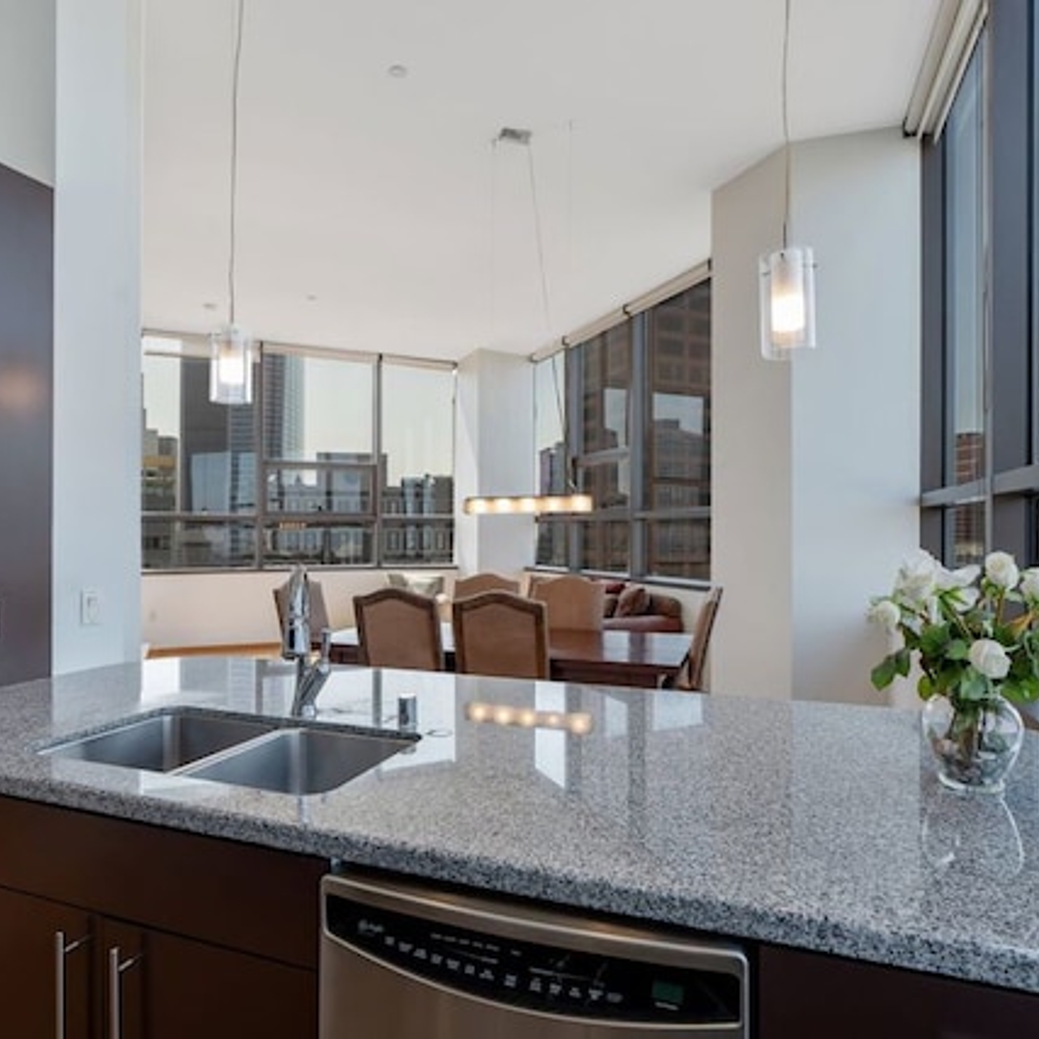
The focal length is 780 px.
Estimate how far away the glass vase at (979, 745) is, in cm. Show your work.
Endpoints: (923, 731), (1024, 731)
True span: about 16.1 cm
Apparent span = 1024 - 923 = 101 px
Distance from the camera = focal length * true span / apparent span = 780 * 16.1 / 101 = 124.3 cm
